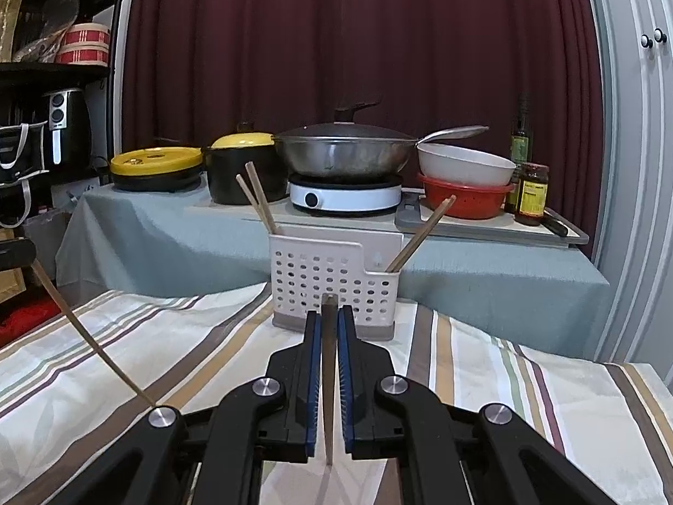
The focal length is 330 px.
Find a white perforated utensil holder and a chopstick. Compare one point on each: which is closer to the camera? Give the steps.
White perforated utensil holder: at (313, 262), depth ≈ 45.8 cm
Chopstick: at (425, 230), depth ≈ 38.7 cm
Depths: 38.7 < 45.8
Closer: chopstick
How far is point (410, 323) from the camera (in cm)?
51.7
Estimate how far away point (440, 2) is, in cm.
83.8
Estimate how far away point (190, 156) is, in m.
0.91
